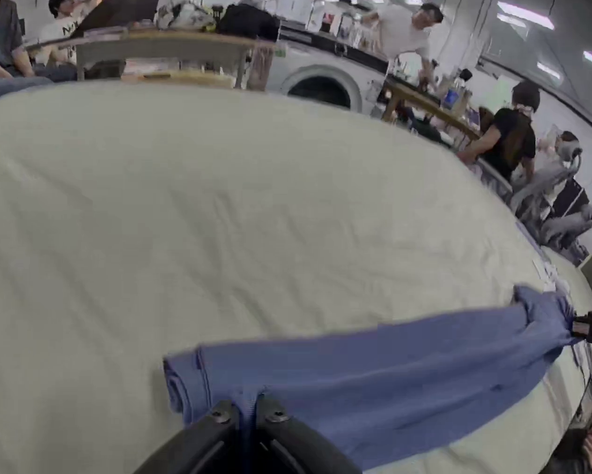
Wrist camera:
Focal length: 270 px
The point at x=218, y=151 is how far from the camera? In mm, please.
It's roughly 370 millimeters from the lens.
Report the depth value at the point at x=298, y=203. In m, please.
0.324 meters.
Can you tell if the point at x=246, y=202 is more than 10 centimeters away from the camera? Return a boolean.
True
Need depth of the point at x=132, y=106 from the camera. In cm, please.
The depth is 46.0 centimeters.
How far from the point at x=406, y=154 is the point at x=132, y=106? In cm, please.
roughly 71.4 centimeters
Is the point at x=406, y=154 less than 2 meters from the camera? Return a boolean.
True
